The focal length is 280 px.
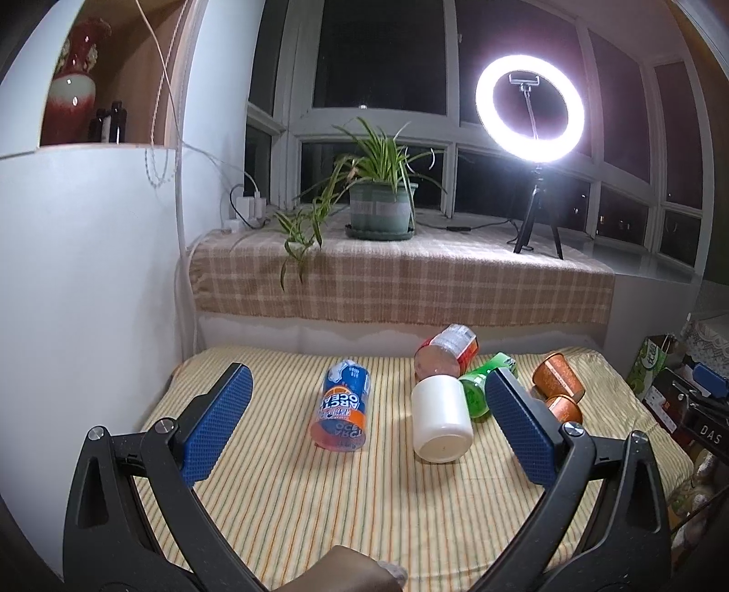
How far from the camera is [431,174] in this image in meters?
1.144

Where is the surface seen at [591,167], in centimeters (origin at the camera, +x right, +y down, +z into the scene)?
(124.1, -66.8, 105.7)

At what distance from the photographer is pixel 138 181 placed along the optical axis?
30.7cm

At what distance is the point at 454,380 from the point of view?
335 millimetres

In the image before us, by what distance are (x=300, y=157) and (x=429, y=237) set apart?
790 millimetres

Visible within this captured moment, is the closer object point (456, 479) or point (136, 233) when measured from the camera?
point (456, 479)

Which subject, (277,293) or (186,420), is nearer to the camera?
(186,420)

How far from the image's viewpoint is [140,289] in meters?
0.347

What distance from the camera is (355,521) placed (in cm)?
21.0

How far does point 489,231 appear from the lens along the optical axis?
0.786m

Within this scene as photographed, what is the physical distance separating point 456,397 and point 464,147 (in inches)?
44.08

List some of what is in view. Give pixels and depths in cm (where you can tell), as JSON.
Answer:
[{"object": "white wall", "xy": [87, 296]}, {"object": "blue-orange cup", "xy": [343, 412], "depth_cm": 29.4}, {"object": "red-labelled cup", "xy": [447, 353], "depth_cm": 39.2}, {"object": "white cup", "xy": [440, 421], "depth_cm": 27.4}, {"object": "green cup", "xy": [481, 387]}]

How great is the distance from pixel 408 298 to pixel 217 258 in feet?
1.176

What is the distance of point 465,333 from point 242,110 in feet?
2.529

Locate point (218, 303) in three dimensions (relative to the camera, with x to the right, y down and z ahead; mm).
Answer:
(-291, 29, 498)

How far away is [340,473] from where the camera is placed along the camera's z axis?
0.270m

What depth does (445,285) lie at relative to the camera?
0.476 m

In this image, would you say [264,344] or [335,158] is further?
[335,158]
